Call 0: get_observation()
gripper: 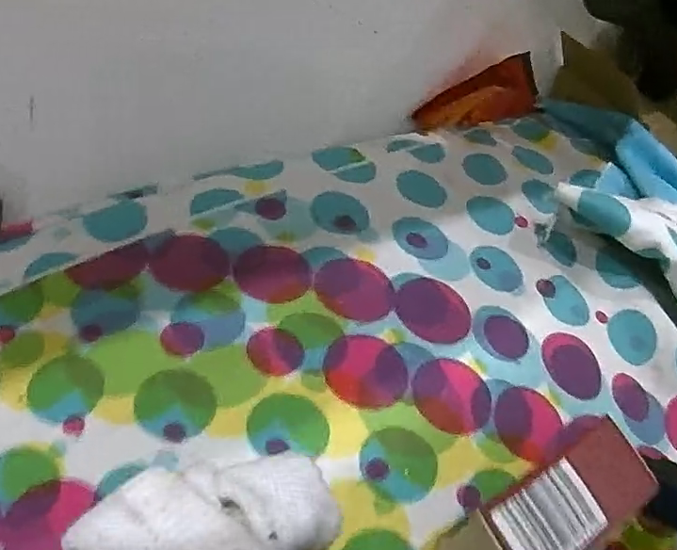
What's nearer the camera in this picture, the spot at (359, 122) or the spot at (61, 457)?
the spot at (61, 457)
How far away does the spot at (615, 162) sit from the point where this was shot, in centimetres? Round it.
30 cm
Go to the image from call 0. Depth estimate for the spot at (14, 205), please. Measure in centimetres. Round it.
19 cm
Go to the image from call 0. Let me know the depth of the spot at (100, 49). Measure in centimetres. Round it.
17 cm
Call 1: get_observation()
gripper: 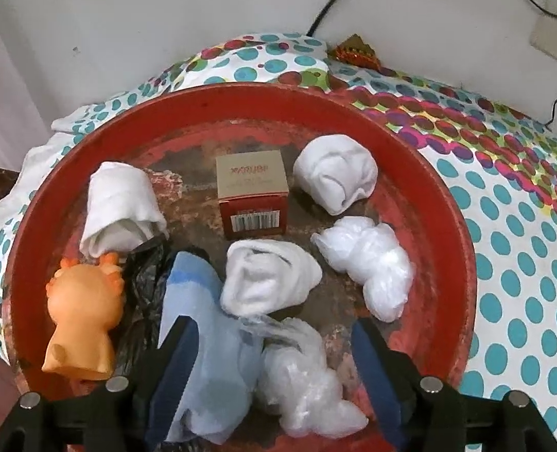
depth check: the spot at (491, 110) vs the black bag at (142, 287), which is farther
the spot at (491, 110)
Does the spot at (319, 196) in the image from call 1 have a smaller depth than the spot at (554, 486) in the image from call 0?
no
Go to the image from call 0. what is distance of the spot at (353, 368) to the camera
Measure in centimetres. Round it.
18 cm
